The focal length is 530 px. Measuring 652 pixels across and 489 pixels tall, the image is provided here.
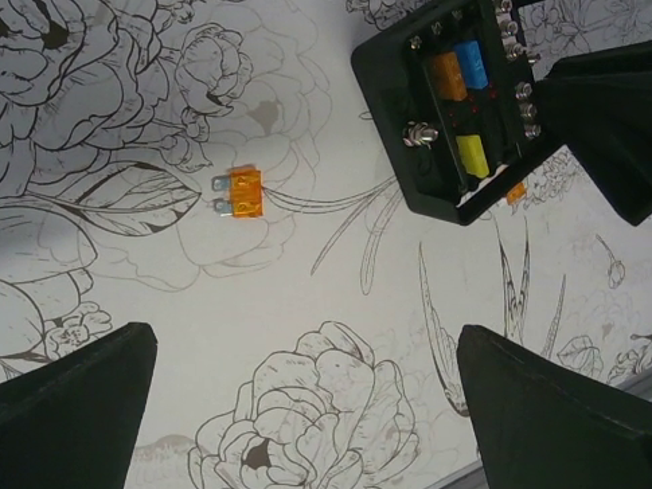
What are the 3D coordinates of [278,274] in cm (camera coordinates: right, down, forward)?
(-2.1, 1.3, 22.9)

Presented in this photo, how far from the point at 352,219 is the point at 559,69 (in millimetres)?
130

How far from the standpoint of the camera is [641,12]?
0.32m

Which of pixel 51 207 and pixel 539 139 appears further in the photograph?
pixel 539 139

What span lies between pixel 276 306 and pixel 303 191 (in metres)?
0.05

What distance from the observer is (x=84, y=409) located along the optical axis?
0.334ft

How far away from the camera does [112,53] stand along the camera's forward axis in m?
0.18

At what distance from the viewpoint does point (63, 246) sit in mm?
180

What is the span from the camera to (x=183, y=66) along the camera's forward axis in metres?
0.19

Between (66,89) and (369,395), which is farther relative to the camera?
(369,395)

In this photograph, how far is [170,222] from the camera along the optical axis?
198 millimetres

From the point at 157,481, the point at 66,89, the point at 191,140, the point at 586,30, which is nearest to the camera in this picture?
the point at 66,89

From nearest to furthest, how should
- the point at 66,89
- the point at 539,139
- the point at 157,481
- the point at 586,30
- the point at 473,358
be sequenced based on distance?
the point at 473,358 → the point at 66,89 → the point at 157,481 → the point at 539,139 → the point at 586,30

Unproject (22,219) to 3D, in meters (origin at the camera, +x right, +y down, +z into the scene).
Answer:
(-0.101, -0.008, 0.172)

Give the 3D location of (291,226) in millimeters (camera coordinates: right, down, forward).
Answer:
(-15, -8, 226)

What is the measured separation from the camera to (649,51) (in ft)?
0.76

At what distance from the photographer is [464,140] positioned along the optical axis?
0.23 meters

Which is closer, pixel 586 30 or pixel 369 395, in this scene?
pixel 369 395

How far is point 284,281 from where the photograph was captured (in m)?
0.23

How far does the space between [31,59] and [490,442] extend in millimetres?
173

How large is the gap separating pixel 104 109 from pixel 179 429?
13.1 centimetres

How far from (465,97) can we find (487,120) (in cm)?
2.5
